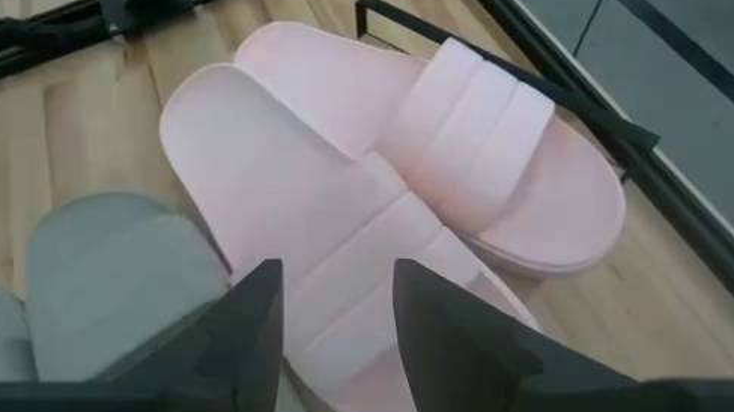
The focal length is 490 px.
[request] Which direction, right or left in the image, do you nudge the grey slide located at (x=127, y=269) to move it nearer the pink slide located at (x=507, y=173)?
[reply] right
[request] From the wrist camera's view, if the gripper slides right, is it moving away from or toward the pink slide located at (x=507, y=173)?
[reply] toward
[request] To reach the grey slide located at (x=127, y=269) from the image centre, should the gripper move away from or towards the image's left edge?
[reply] towards
